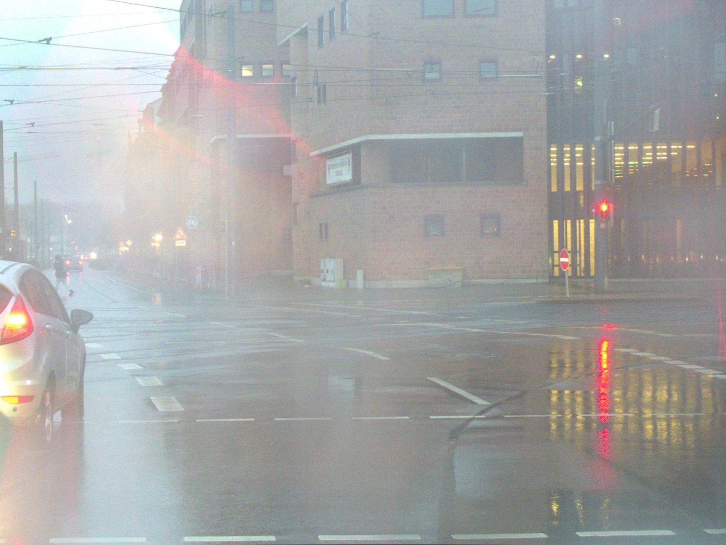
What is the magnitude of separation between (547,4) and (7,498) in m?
57.8

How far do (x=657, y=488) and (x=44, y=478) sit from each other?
165 inches

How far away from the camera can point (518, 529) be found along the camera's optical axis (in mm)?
8417

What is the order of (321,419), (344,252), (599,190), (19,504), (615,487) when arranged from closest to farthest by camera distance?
(615,487), (19,504), (321,419), (599,190), (344,252)

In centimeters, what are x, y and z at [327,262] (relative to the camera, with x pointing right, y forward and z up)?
(-180, 7820, 50)

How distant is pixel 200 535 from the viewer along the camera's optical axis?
854 cm

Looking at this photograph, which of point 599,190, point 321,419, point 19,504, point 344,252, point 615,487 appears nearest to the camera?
point 615,487

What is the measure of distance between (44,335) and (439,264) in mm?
56001

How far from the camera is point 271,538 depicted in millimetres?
8227

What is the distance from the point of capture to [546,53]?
66.2m

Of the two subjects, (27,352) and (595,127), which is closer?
(27,352)

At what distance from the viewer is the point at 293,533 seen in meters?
8.35

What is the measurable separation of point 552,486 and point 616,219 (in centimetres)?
4950

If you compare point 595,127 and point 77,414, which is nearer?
point 77,414

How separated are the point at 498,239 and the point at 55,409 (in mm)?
56199

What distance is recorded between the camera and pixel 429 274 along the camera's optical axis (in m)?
66.7

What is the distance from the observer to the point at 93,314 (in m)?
11.0

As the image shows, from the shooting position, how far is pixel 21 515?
10.8m

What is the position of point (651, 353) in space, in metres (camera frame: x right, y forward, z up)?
(4.16, 22.43, -1.16)

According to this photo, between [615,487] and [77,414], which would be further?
[77,414]

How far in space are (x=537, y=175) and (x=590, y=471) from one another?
184 feet

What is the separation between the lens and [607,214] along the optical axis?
58479 mm

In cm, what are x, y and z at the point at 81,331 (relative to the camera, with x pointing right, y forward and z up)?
(-198, 1099, -41)
